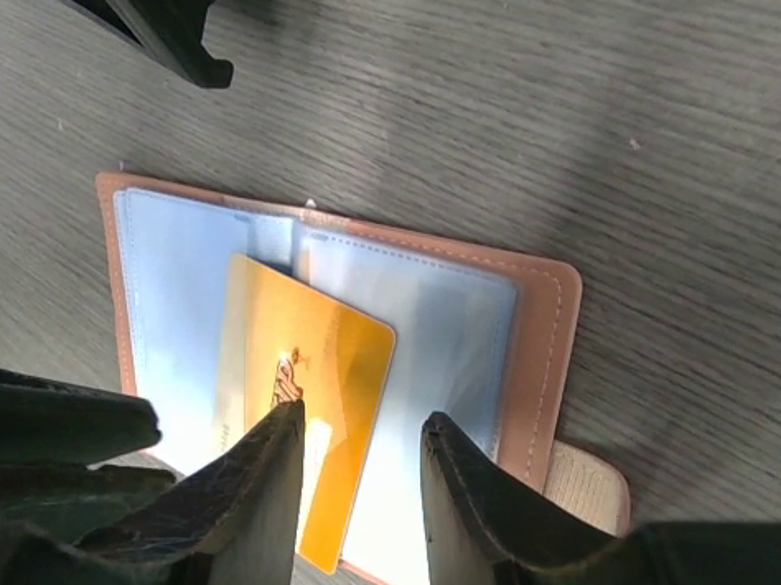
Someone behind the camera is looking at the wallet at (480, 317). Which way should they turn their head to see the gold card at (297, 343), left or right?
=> left
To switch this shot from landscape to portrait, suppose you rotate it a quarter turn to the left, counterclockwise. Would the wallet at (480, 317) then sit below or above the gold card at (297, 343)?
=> above
